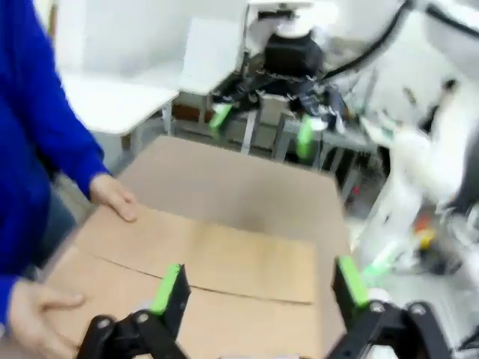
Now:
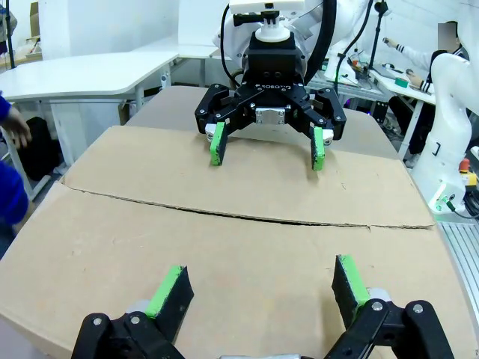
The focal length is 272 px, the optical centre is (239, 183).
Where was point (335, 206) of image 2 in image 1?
[235, 281]
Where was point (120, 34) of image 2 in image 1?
[130, 54]
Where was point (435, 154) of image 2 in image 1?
[381, 222]
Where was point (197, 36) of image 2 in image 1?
[200, 68]
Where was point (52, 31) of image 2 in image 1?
[66, 45]
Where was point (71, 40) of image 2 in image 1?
[83, 57]
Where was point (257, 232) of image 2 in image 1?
hidden
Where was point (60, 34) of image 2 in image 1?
[73, 50]
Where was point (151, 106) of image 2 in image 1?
[143, 156]
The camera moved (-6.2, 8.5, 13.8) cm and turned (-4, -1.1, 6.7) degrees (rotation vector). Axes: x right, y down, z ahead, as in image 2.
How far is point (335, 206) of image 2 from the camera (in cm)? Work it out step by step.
Match in image 1: (235, 281)
Lens distortion: small
Without the rotation = (235, 281) rotated by (4, 1.1, -6.7) degrees = (250, 260)
Disparity in x = 250 - 335 = -85 px
Pixels from centre = 250 - 239 = 11 px
Depth = (focal length · move right - pixels from centre · move ahead) / disparity = (272 · (-6.2) - 11 · 13.8) / (-85) = (-1686.4 - 151.8) / (-85) = -1838.2 / (-85) = 21.6 cm
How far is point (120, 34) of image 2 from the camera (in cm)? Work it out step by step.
Match in image 1: (130, 54)
Lens distortion: too large to triangulate
Depth ≈ 182.2 cm
